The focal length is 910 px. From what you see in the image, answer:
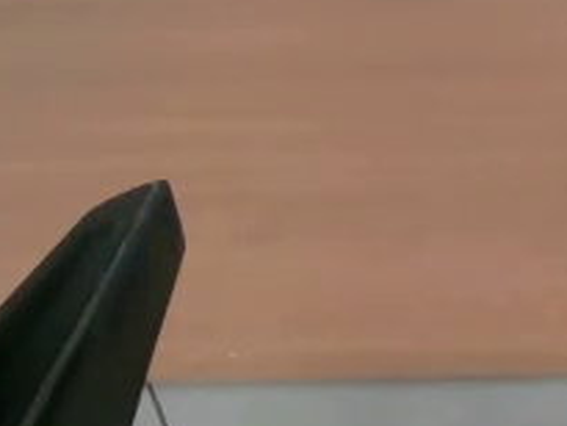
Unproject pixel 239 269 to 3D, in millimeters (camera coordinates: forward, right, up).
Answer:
(464, -20, -28)

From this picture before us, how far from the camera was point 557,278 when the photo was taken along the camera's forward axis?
1.398ft

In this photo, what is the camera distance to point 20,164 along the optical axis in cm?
56.8

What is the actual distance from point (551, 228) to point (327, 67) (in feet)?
0.722

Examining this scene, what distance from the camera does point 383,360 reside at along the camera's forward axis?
40.6 cm

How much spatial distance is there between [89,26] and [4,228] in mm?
236

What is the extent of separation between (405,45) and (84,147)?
0.734 feet

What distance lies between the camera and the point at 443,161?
0.513 meters

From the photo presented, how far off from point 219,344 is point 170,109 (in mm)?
218

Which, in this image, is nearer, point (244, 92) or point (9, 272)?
point (9, 272)

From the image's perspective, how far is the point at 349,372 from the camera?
410 mm

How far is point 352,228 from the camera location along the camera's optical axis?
47.8 centimetres

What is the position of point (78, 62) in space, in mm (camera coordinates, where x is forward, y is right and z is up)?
(662, -137, 104)

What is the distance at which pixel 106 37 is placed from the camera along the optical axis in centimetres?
69.0

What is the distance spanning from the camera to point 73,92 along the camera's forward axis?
0.628 metres

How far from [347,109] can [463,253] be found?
15.7cm

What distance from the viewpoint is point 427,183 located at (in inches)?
19.72

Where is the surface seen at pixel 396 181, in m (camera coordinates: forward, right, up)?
(0.505, 0.064, 0.018)

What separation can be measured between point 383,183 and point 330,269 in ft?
0.247
